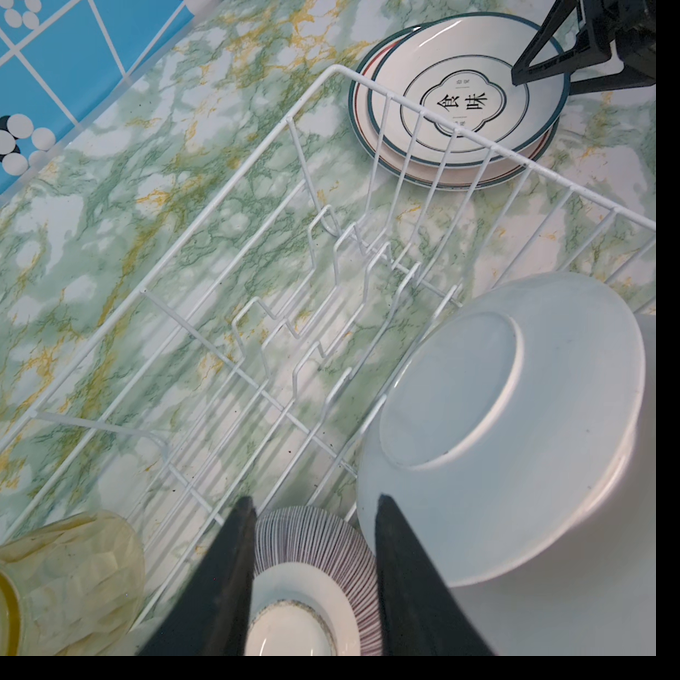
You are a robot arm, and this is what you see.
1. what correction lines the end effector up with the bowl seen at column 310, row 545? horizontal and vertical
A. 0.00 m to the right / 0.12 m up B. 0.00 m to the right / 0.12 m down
B.
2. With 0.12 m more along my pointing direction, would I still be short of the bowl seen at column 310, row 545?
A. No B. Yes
A.
